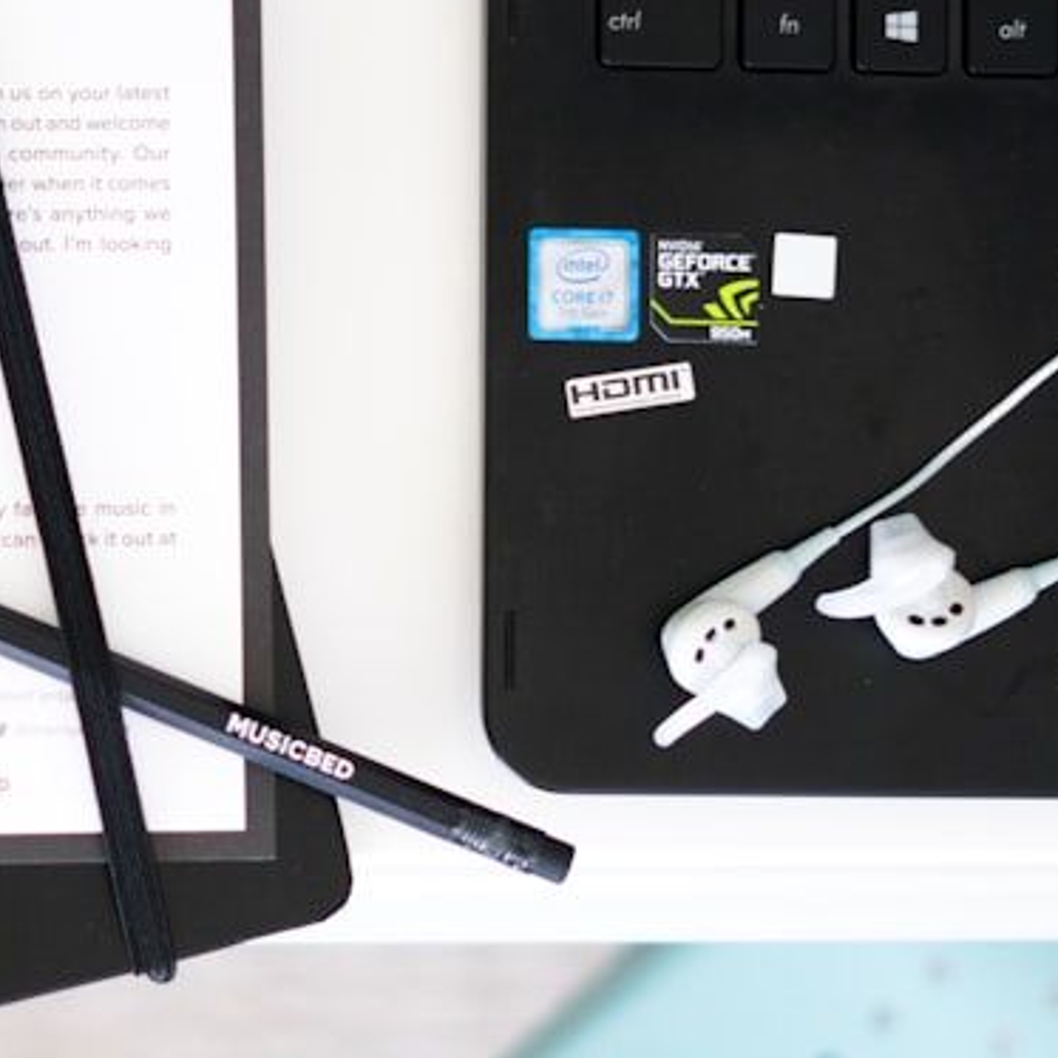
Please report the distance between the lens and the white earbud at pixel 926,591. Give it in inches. Around 15.4 inches
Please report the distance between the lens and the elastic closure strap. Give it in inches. Around 15.6 inches
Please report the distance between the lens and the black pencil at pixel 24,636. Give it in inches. Around 15.6 inches
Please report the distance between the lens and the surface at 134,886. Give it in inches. Around 15.6 inches
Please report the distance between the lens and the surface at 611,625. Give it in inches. Around 15.9 inches
